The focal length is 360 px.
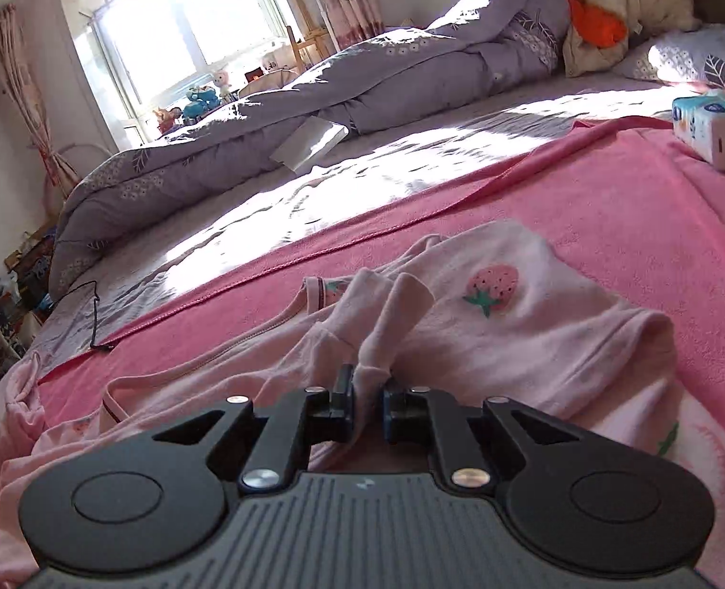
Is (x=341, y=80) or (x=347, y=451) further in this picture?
(x=341, y=80)

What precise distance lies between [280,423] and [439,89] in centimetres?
82.7

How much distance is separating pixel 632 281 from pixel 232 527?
0.680 ft

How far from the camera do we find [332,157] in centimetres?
65.6

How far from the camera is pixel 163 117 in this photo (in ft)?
7.499

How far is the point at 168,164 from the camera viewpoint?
0.747m

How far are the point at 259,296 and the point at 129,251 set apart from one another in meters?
0.633

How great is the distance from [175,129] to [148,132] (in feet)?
1.306

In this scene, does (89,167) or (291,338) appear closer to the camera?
(291,338)

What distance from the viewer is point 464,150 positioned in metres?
0.464

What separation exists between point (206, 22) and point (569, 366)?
321.7cm

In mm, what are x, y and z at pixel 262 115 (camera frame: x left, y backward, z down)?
(236, -741, -421)

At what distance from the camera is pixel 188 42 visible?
2.094 m

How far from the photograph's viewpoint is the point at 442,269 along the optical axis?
194 mm

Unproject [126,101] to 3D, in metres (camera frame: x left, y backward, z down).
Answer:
(1.968, -2.141, -1.584)

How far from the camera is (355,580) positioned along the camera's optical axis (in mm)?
37

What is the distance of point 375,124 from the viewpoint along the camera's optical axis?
0.735 meters

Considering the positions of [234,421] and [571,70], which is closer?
[234,421]

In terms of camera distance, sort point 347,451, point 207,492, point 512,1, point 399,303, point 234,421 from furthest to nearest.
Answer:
point 512,1, point 399,303, point 347,451, point 234,421, point 207,492

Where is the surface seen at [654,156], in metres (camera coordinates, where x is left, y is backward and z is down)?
(-0.289, -0.244, -0.136)

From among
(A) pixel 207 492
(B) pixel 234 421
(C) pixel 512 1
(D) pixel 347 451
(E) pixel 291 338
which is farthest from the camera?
(C) pixel 512 1

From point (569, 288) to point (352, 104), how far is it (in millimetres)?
742

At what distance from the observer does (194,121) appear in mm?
2321
